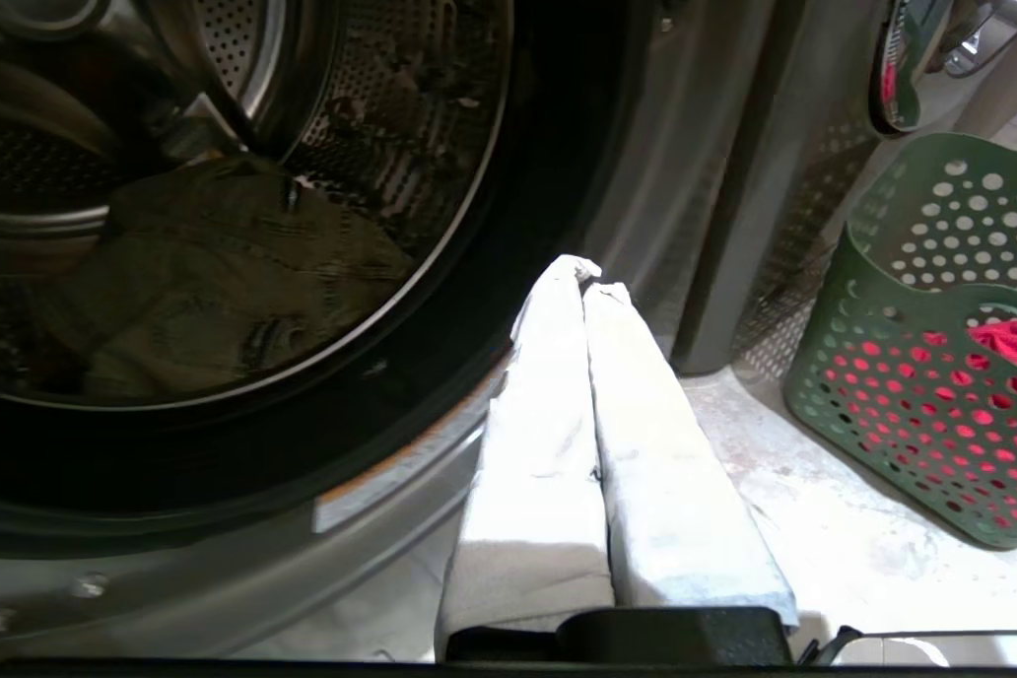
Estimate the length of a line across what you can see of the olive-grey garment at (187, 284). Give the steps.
Actual size ≈ 25.3 cm
Edge pixels: (63, 344), (345, 208)
Size in the image = √((345 − 63)² + (344 − 208)²) = 313 px
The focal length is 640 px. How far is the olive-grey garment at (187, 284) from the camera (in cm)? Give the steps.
Depth = focal length × actual size ÷ size in the image = 640 × 25.3 ÷ 313 = 51.7 cm
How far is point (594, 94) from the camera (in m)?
0.41
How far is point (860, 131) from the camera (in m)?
0.63
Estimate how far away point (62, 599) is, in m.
0.29
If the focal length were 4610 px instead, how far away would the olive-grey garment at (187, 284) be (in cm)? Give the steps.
Depth = focal length × actual size ÷ size in the image = 4610 × 25.3 ÷ 313 = 372.6 cm
